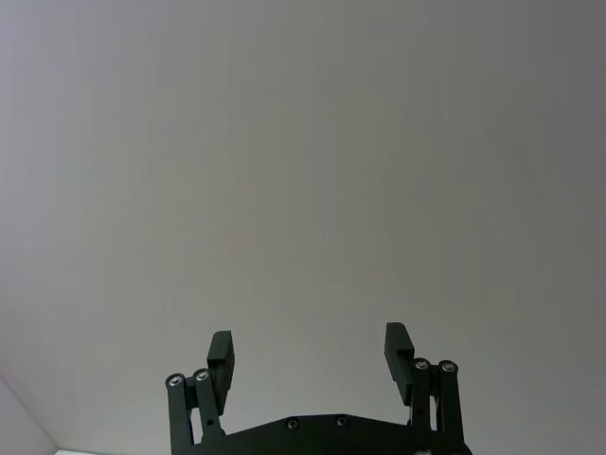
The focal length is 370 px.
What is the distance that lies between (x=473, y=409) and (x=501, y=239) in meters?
0.160

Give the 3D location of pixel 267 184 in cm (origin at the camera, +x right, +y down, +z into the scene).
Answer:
(-2.4, -3.2, 27.2)

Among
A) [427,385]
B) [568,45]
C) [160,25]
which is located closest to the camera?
[427,385]

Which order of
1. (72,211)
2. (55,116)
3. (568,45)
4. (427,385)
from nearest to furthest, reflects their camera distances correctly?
(427,385), (568,45), (55,116), (72,211)

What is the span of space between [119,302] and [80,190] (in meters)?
0.133

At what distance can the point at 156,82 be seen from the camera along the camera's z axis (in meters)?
0.264

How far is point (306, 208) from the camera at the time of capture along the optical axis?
0.270m

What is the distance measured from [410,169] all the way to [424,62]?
0.201 feet

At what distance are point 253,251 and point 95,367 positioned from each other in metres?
0.352

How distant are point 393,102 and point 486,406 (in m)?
0.249

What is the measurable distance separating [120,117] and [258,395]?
0.302 m

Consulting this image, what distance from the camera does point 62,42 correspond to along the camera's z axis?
0.900 ft

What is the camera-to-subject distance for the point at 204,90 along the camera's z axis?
0.833 feet

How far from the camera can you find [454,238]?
0.241m

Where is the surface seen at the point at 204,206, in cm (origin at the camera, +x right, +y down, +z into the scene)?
(-7.8, -1.8, 30.2)

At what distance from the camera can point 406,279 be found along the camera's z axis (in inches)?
10.53

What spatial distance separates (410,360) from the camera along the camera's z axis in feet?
0.482

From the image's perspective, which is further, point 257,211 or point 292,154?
point 257,211

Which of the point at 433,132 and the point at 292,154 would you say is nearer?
the point at 433,132

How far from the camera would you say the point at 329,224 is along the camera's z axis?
26.9 cm

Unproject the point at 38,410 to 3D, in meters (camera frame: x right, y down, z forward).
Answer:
(-0.477, 0.332, 0.671)

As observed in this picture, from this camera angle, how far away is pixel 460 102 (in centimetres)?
20.5

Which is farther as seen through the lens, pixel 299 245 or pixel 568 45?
pixel 299 245
